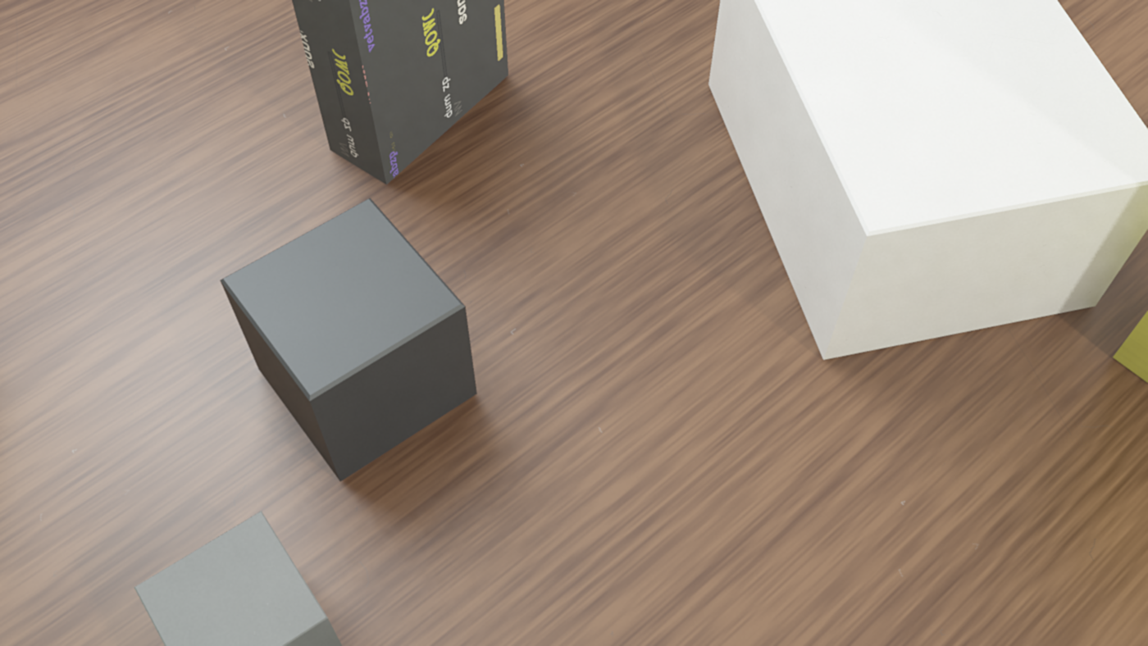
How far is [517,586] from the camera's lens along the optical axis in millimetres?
303

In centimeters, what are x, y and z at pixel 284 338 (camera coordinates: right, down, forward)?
(-7.5, 0.4, 29.1)

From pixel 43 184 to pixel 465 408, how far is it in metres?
0.172

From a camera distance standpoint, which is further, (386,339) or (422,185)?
(422,185)

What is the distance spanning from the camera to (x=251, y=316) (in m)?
0.295

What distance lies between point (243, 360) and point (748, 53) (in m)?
0.185

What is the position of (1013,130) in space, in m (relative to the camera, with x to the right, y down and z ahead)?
(0.122, -0.054, 0.313)

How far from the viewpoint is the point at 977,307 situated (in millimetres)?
337

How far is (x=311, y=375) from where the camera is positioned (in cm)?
28.5

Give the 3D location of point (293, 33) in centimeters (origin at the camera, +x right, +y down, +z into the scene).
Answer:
(-10.6, -10.9, 42.4)

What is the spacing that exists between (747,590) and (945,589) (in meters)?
0.054

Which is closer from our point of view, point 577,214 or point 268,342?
point 268,342

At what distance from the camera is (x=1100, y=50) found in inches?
16.57

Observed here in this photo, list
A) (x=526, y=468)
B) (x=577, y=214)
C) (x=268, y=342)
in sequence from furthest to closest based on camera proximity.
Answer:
(x=577, y=214)
(x=526, y=468)
(x=268, y=342)

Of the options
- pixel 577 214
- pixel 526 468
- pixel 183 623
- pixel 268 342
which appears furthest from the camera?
pixel 577 214

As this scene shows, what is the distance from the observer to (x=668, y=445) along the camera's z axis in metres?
0.327

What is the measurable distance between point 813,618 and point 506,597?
0.269ft

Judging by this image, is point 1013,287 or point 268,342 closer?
point 268,342

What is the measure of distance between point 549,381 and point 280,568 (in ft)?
0.336

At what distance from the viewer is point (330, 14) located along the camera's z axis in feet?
1.076

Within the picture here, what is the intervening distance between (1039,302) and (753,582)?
0.419ft

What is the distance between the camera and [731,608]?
30.0cm

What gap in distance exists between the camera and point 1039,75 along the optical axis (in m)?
0.325
